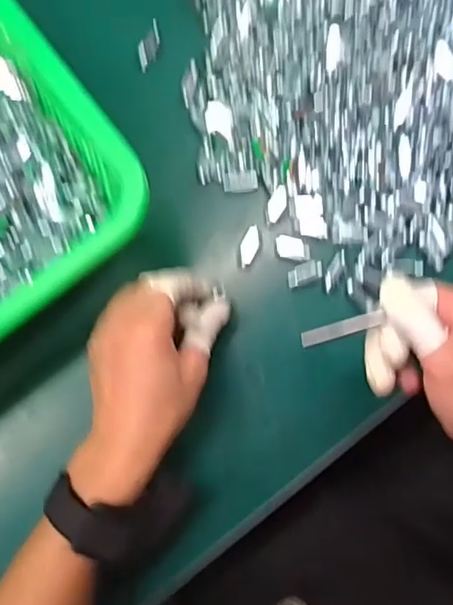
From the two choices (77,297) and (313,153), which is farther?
(77,297)

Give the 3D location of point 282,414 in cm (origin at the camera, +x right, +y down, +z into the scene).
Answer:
(4.4, 8.8, 43.2)

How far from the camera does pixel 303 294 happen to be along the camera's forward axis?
0.431 metres

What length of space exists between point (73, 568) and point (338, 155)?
0.331 m

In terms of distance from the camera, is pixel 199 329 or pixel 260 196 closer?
pixel 199 329

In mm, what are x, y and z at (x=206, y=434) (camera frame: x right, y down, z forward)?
(-16, 106, 445)

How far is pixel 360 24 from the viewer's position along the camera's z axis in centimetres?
40.7

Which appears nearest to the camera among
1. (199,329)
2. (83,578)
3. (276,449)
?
(83,578)

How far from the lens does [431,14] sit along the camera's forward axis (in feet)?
1.371

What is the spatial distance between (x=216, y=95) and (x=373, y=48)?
12.3 centimetres

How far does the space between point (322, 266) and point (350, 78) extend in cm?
13.7

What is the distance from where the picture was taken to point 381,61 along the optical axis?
0.404 metres

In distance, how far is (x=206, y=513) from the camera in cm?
43.4

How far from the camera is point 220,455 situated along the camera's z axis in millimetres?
441

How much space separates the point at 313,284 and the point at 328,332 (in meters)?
0.118

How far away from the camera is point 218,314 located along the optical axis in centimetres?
40.0

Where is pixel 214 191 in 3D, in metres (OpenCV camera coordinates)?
(-0.009, -0.088, 0.450)

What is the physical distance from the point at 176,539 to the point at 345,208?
288 mm

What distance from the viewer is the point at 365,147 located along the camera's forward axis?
41.3cm

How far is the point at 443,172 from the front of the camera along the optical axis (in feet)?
1.373

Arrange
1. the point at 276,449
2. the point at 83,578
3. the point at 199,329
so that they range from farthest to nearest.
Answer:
the point at 276,449 → the point at 199,329 → the point at 83,578

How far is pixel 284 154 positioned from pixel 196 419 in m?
0.219

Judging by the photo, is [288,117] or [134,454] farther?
[288,117]
